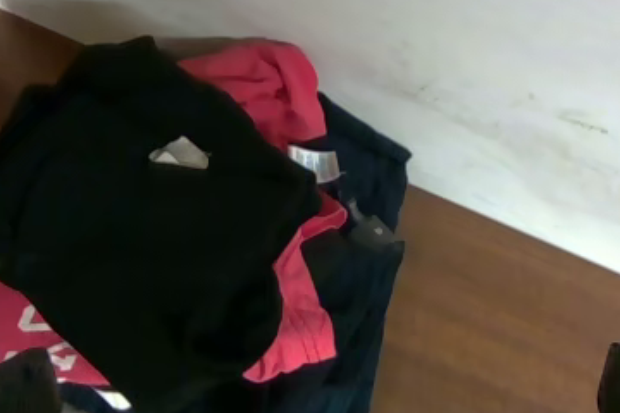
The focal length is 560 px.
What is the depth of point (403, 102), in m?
0.447
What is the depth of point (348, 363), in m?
0.392
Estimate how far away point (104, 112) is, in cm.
33.0
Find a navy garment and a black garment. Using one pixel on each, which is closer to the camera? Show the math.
Navy garment: pixel (300, 412), depth ≈ 37.3 cm
Black garment: pixel (135, 243), depth ≈ 30.9 cm
Depths: 30.9 < 37.3
Closer: black garment
